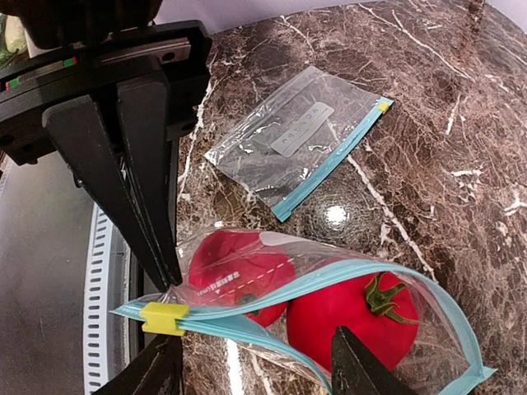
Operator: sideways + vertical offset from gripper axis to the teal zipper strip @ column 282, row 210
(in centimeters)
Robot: right 2.5; down 3.9
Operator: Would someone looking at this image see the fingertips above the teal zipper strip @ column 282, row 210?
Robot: no
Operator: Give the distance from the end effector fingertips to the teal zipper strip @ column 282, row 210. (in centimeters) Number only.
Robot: 18.2
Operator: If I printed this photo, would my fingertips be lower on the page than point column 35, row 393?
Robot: no
